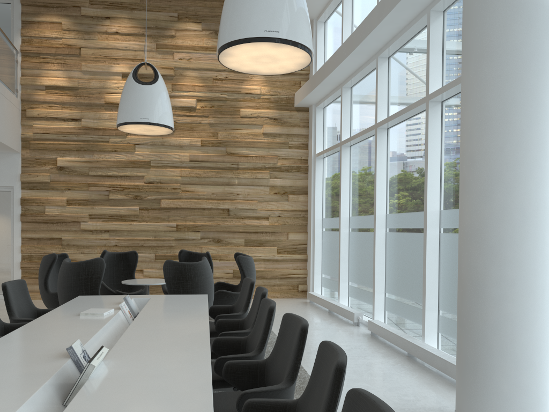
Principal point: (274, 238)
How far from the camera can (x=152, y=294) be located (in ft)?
34.0

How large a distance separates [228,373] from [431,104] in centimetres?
422

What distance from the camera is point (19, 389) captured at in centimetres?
235

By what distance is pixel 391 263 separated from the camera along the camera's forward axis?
23.6 ft

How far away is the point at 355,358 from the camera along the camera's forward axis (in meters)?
5.75

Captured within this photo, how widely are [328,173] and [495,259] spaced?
6878 millimetres

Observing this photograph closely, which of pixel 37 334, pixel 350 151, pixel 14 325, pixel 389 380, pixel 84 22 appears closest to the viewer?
pixel 37 334

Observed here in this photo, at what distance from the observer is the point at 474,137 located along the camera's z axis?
3507 mm

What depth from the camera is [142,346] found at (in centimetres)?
322

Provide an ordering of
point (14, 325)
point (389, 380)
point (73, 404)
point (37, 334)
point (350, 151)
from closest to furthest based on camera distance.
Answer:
point (73, 404) → point (37, 334) → point (14, 325) → point (389, 380) → point (350, 151)

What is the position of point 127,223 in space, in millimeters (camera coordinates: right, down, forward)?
(-3177, -335, 10264)

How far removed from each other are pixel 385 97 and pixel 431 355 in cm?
406

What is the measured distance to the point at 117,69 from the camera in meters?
10.2

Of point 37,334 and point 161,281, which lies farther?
point 161,281

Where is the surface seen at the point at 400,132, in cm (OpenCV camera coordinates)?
(183, -154, 690)

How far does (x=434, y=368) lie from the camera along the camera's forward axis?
5.34 meters

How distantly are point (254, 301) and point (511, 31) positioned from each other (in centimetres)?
312

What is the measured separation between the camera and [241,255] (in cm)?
749

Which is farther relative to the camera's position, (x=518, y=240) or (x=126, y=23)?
(x=126, y=23)

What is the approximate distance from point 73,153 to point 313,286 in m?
5.90

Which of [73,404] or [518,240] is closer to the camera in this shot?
[73,404]

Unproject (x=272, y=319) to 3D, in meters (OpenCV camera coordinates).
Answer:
(-0.01, 0.60, 3.57)

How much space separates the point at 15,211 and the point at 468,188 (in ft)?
31.1
